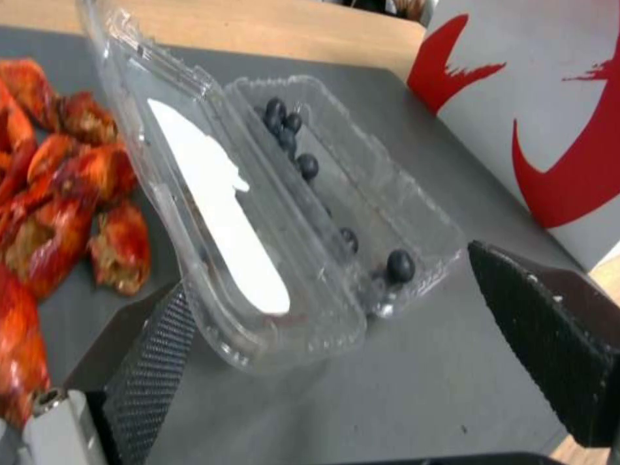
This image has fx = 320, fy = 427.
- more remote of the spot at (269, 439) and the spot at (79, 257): spot at (79, 257)
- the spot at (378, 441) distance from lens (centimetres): 14.7
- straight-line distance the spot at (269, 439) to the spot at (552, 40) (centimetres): 36.4
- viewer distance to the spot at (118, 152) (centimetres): 17.9
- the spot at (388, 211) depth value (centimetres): 26.0
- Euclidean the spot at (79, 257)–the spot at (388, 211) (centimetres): 20.8
